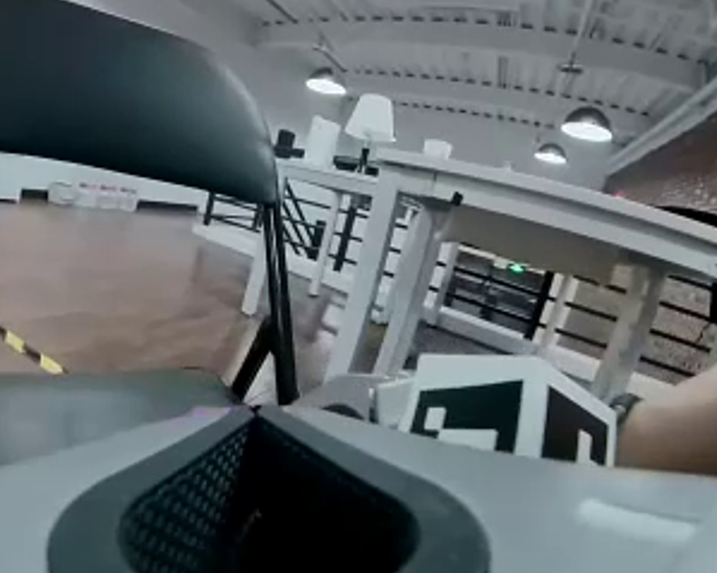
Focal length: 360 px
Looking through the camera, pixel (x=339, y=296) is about 8.2 feet away.
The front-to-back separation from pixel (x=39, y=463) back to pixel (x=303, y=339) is 5.1 feet.
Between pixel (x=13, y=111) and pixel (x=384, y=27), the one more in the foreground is pixel (x=13, y=111).
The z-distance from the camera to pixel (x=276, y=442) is 0.3 feet.
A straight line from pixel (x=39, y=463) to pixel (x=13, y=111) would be 1.0 feet long.
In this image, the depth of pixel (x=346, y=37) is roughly 12.6 feet.
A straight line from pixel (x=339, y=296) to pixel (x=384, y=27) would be 11.0 feet long.
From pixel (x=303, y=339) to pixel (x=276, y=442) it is 5.1 feet.
